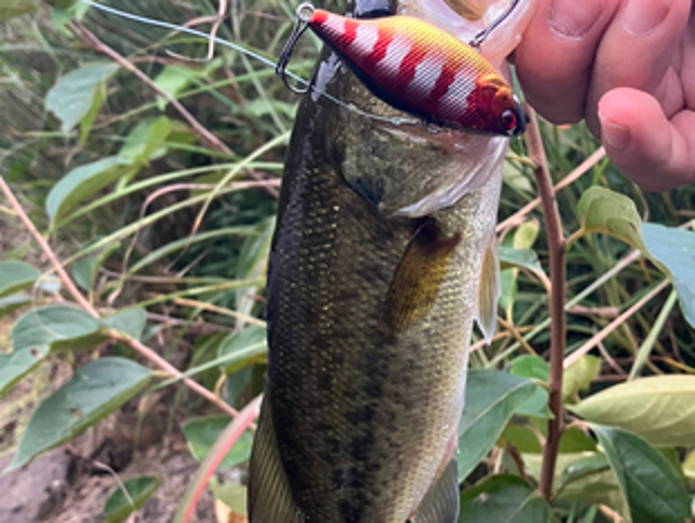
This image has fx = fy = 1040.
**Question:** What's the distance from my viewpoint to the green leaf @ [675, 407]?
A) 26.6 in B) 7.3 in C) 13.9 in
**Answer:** C) 13.9 in

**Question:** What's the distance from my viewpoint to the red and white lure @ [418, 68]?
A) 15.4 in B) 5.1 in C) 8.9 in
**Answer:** C) 8.9 in

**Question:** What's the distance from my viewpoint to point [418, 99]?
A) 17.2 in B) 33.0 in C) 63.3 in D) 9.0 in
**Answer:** D) 9.0 in

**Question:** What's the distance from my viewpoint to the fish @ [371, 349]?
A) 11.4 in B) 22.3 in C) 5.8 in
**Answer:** A) 11.4 in

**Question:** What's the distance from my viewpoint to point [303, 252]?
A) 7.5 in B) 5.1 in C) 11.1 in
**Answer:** C) 11.1 in

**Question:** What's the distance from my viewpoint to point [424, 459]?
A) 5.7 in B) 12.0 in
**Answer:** B) 12.0 in

